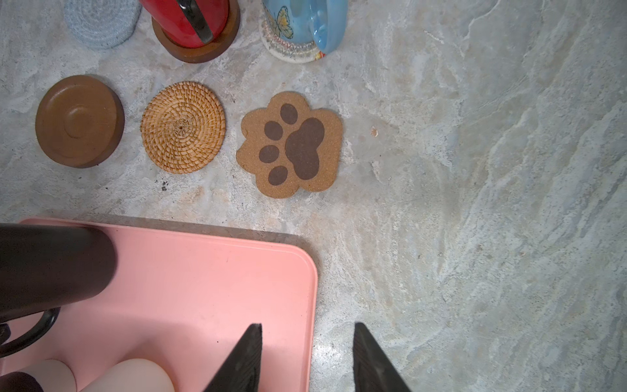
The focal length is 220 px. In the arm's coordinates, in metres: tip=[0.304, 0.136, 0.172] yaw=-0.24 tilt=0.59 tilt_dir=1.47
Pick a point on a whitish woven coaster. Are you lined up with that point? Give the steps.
Whitish woven coaster: pixel (290, 55)
Going straight down, the gripper lands at: (312, 276)
Error right in the image ≈ -0.023 m
Error up in the image ≈ 0.244 m
Image right, in the arm's axes = (cos(yaw), sin(yaw)) = (cos(-0.24), sin(-0.24)) = (0.971, -0.238)
Image up, in the arm's axes = (-sin(yaw), cos(yaw)) = (0.238, 0.971)
Move = error right × image right + error up × image up = -0.023 × (0.971, -0.238) + 0.244 × (0.238, 0.971) = (0.036, 0.242) m
Target = tip + move = (0.304, 0.136) + (0.036, 0.242) = (0.340, 0.378) m
Distance to move = √(0.036² + 0.242²) = 0.245 m
Lined up (within 0.02 m)? 0.245 ≥ 0.02, so no
